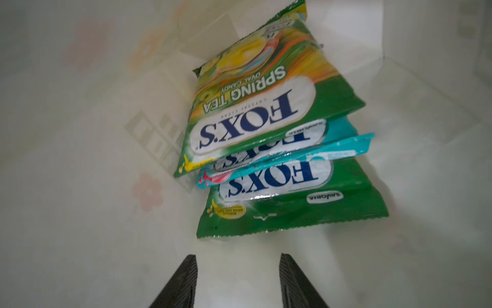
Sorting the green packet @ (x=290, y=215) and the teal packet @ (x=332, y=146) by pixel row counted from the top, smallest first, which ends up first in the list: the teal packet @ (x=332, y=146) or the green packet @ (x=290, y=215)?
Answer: the teal packet
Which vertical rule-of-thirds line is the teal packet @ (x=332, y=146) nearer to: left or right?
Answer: right
